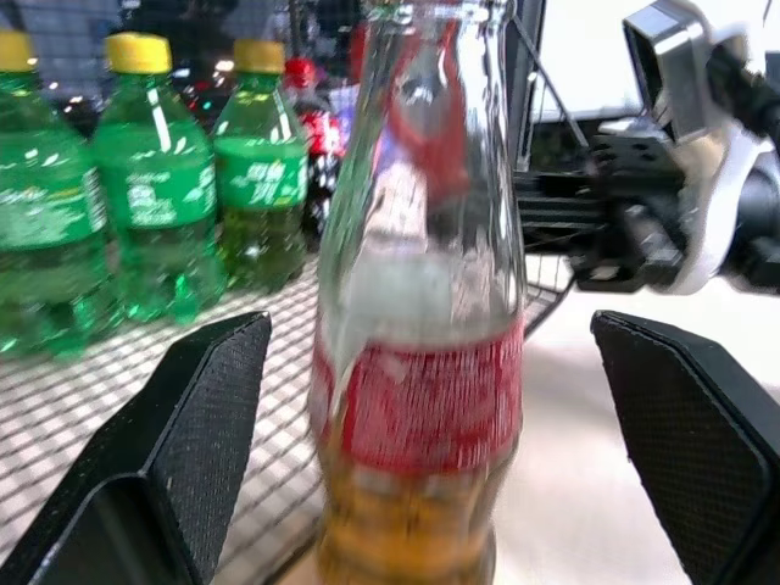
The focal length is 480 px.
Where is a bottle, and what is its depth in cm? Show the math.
Position in the image: (150, 146)
Endpoints: (129, 32), (186, 322)
Size in pixels = sqrt((186 - 129)^2 + (322 - 32)^2) = 296 px
Physical size ≈ 16.5 cm
Depth = focal length * physical size / size in pixels = 480 * 16.5 / 296 = 26.8 cm
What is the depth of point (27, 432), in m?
0.208
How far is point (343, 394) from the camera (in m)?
0.102
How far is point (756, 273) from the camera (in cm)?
16.5
